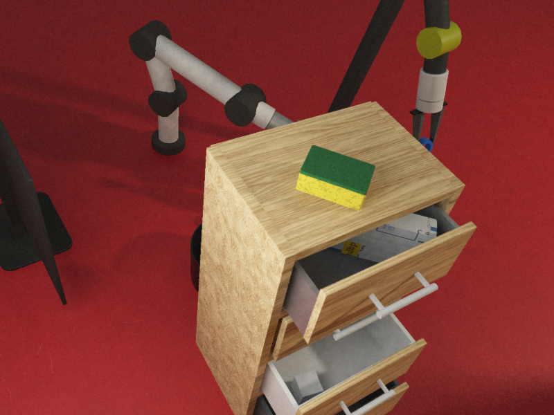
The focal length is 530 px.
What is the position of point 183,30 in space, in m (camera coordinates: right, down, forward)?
(-0.369, -0.705, 2.097)

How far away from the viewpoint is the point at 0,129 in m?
0.943

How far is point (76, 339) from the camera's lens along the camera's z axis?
1165 millimetres

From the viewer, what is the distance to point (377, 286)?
722 mm

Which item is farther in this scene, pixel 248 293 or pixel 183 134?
pixel 183 134

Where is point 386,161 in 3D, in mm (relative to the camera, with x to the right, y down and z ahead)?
(168, -71, 811)

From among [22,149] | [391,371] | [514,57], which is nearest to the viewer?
[391,371]

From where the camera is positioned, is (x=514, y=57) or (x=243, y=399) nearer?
(x=243, y=399)

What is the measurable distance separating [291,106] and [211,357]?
3.334 ft

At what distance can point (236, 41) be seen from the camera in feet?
6.877

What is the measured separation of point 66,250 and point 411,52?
1617mm

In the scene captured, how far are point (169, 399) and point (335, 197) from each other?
0.640 meters

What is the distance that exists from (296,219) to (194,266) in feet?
1.932

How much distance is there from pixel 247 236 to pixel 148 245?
27.12 inches

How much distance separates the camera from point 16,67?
178.7cm

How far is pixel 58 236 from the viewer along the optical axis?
1332mm

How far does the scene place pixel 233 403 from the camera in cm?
108.3

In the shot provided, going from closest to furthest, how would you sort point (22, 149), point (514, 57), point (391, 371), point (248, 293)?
point (248, 293) → point (391, 371) → point (22, 149) → point (514, 57)

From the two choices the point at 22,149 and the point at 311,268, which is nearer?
the point at 311,268

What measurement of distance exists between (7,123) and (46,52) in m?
0.401

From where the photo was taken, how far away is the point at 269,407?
1104 millimetres

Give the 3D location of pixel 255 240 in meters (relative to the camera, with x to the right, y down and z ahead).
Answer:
(-0.029, 0.045, 0.720)

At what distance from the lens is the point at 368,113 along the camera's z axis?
889mm
